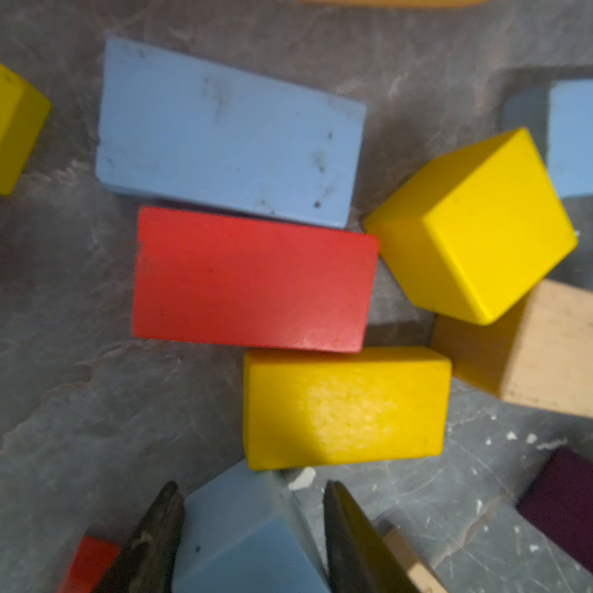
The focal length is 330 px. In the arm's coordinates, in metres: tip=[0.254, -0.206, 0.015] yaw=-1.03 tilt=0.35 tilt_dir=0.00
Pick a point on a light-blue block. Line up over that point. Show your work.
Light-blue block: pixel (243, 534)
Going straight down, the gripper lands at: (253, 486)
Error right in the picture ≈ -0.005 m
Error up in the picture ≈ 0.003 m
Picture right, in the arm's axes = (cos(yaw), sin(yaw)) = (cos(-1.03), sin(-1.03)) = (0.515, -0.857)
Picture up, in the arm's axes = (-sin(yaw), cos(yaw)) = (0.857, 0.515)
Move = error right × picture right + error up × picture up = -0.005 × (0.515, -0.857) + 0.003 × (0.857, 0.515) = (0.000, 0.006) m
Target = tip + move = (0.254, -0.206) + (0.000, 0.006) = (0.254, -0.200) m
Length of the move = √(0.000² + 0.006²) = 0.006 m
Lined up already (within 0.02 m)? 0.006 < 0.02, so yes
